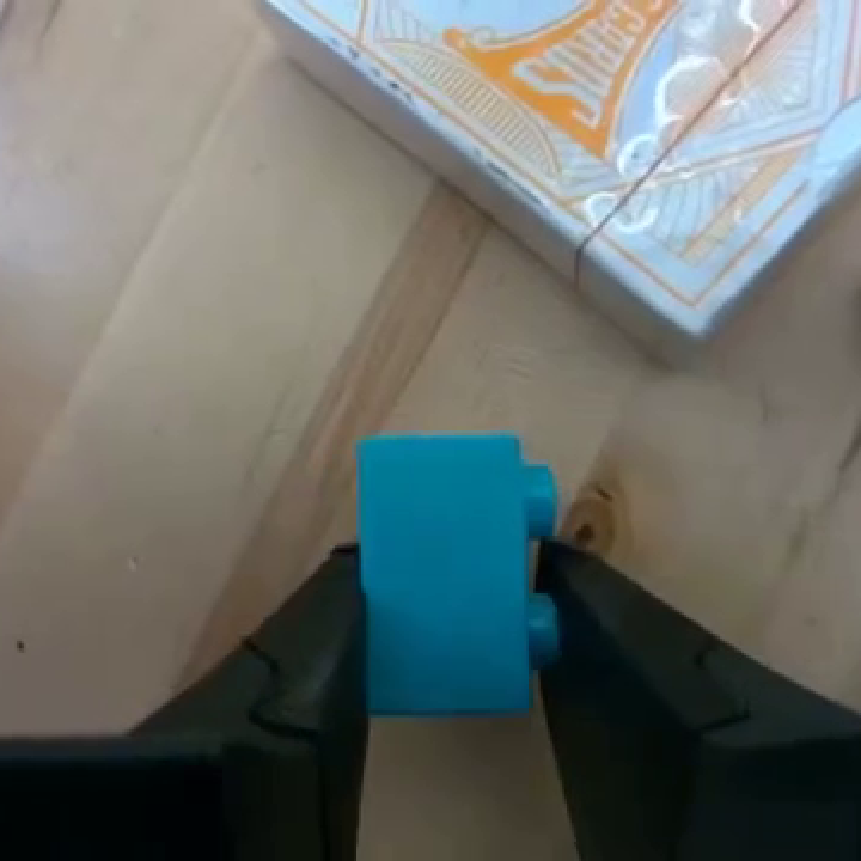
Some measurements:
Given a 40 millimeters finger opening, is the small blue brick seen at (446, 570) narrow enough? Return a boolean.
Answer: true
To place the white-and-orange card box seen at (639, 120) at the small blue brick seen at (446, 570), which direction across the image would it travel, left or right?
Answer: left
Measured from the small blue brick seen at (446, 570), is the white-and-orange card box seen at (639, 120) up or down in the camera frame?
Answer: up
